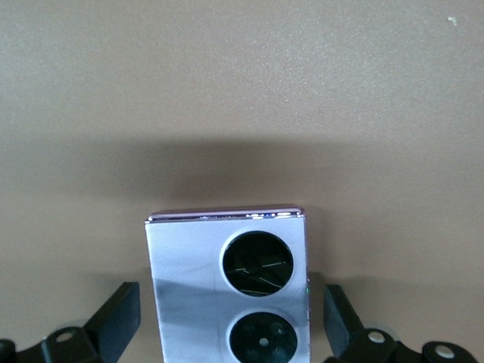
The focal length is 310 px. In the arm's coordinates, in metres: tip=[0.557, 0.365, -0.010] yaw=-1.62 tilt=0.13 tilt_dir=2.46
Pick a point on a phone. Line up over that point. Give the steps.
Phone: at (227, 291)
Spot straight below the gripper: (232, 291)
Gap right in the picture ≈ 0.001 m
Gap up in the picture ≈ 0.010 m
Picture right, in the arm's axes = (cos(yaw), sin(yaw)) = (cos(-1.62), sin(-1.62)) = (-0.049, -0.999)
Picture up, in the arm's axes = (-sin(yaw), cos(yaw)) = (0.999, -0.049)
Move = gap right × picture right + gap up × picture up = 0.001 × (-0.049, -0.999) + 0.010 × (0.999, -0.049) = (0.010, -0.001) m
New position = tip + move = (0.557, 0.365) + (0.010, -0.001) = (0.567, 0.364) m
Distance to move = √(0.010² + (-0.001)²) = 0.010 m
Already lined up (within 0.02 m)? 0.010 < 0.02, so yes
